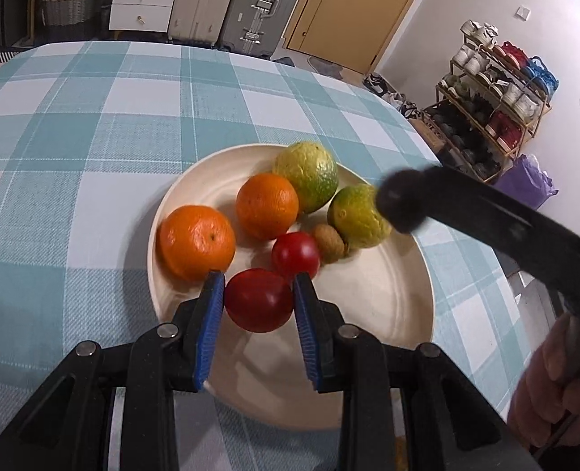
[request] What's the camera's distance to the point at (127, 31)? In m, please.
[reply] roughly 0.947m
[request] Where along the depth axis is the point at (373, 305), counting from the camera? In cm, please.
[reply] roughly 18.1cm
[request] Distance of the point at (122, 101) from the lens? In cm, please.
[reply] roughly 19.2cm
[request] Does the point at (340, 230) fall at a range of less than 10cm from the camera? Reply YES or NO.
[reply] NO
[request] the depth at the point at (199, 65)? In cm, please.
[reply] roughly 27.5cm
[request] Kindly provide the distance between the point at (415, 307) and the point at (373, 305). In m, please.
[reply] roughly 0.033m
